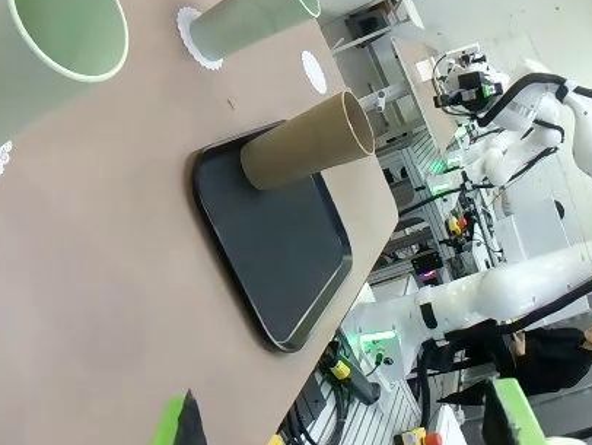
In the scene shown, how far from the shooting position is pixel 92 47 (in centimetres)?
28.0

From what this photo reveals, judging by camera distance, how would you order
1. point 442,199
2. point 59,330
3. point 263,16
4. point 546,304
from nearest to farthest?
point 59,330, point 263,16, point 546,304, point 442,199

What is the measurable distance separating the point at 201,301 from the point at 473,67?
2.776 feet

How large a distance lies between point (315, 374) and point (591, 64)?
4.474 m

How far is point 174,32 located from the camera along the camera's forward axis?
620 millimetres

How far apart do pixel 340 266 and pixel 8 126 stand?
618 mm

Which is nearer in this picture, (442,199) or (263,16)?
(263,16)

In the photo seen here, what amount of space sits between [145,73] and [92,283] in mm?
252

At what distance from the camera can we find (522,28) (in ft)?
13.840

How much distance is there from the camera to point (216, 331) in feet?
1.708

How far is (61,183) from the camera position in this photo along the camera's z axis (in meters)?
0.406

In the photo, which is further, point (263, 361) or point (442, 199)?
point (442, 199)

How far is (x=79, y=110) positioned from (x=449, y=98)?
837mm

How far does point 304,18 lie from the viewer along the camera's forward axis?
24.61 inches

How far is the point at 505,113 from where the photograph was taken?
104.8 centimetres

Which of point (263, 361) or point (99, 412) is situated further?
point (263, 361)

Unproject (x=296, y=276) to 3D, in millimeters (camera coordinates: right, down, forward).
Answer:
(0, 71, 699)

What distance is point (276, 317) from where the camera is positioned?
62.0 centimetres

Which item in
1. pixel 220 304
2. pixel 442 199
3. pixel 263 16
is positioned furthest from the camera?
pixel 442 199

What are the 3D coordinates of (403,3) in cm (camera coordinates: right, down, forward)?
(78.4, -166.2, 371.6)

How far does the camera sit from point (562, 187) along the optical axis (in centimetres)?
469.6

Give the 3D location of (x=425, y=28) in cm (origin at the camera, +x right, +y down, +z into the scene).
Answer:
(109.4, -169.1, 428.7)

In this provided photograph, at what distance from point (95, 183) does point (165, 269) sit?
0.104 m
